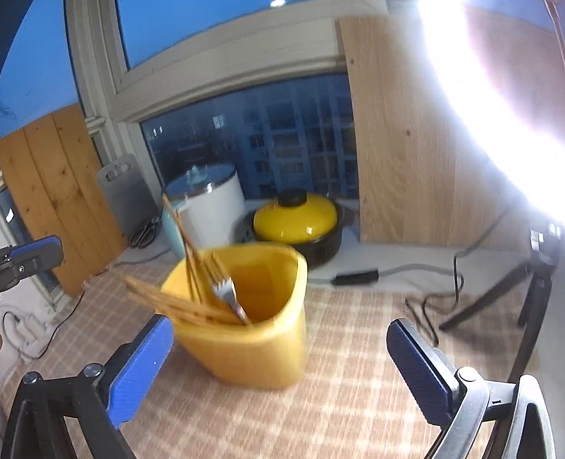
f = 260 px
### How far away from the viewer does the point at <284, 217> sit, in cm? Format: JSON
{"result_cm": 41.3}

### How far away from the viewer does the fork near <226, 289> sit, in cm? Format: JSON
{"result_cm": 28.6}

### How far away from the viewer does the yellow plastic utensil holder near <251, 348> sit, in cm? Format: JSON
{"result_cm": 19.8}

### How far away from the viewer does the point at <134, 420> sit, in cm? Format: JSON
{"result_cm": 23.0}

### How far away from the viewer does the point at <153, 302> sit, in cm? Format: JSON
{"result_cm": 21.8}

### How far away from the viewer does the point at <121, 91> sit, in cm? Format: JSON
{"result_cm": 53.0}

